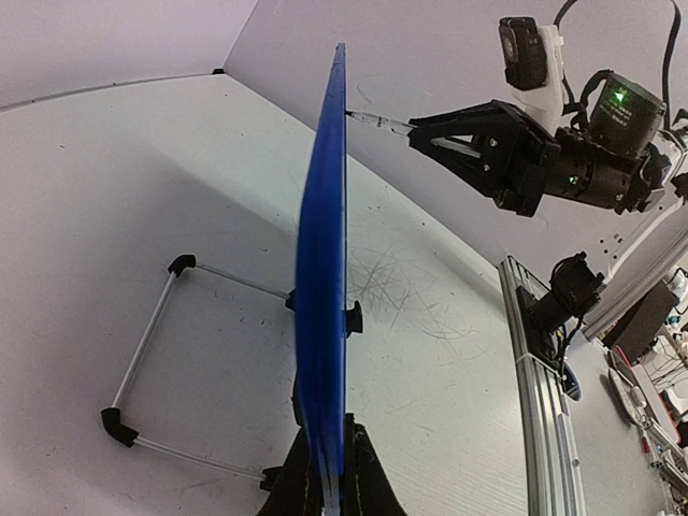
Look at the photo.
Say whether the spot at pixel (462, 317) is located less than 38 inches from the camera that shot this. (yes/no) Yes
If I'm looking through this camera, how far away is the spot at pixel (278, 342)? Roughly is fine. Approx. 11 inches
How far off is the spot at pixel (405, 159) from whoever took this picture? Roughly is fine. Approx. 28 inches
How far away does the spot at pixel (473, 229) sit from the point where this was shot? Roughly is fine. Approx. 29 inches
Is the spot at pixel (384, 491) farther from the camera than the spot at pixel (268, 430)? (yes/no) No
